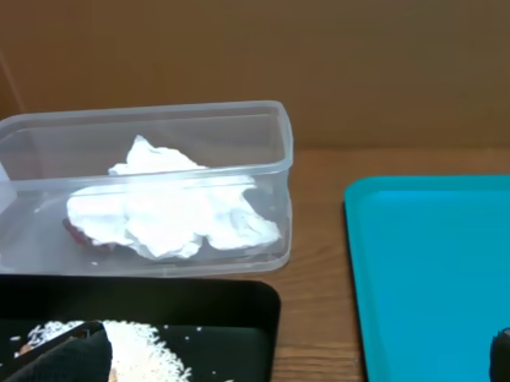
measured fingertip distance to the teal tray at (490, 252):
34 cm
